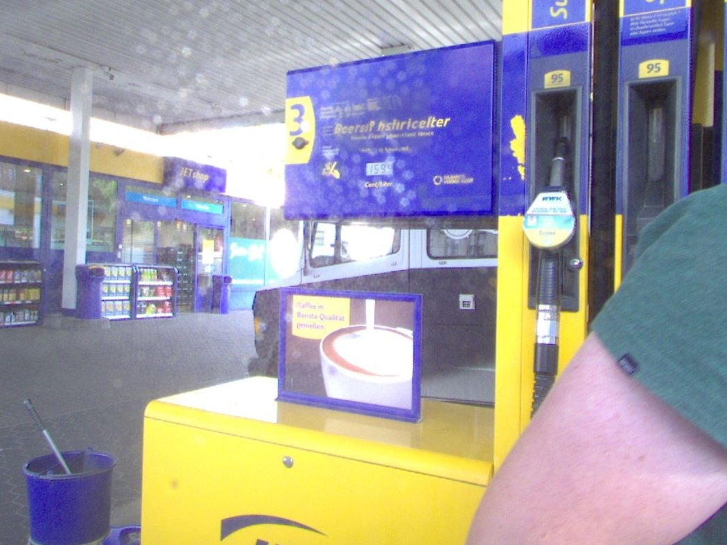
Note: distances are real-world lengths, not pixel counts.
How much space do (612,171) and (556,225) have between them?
12 cm

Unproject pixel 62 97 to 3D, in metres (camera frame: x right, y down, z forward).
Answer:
(-6.59, -3.69, 14.01)

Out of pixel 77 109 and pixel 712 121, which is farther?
pixel 77 109

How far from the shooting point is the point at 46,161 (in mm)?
11970

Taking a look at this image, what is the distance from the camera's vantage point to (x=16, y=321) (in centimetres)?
1109

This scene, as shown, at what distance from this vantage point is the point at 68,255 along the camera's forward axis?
11.9 meters

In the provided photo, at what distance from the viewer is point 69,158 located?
1238 cm

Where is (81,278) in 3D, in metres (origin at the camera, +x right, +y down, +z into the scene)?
(-5.04, 0.10, 11.57)

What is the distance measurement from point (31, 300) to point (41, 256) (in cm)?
108

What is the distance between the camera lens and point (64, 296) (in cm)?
1202

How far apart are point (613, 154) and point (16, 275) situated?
1176cm

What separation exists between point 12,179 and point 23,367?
8025mm

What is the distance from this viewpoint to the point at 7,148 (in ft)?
36.7

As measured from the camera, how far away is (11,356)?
8.61 meters

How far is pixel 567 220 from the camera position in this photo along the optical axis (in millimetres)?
1221

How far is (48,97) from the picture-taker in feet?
45.3

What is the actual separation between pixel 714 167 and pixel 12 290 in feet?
39.1

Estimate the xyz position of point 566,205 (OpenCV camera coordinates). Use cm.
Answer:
(33, -11, 118)

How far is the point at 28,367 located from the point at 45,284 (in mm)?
3846
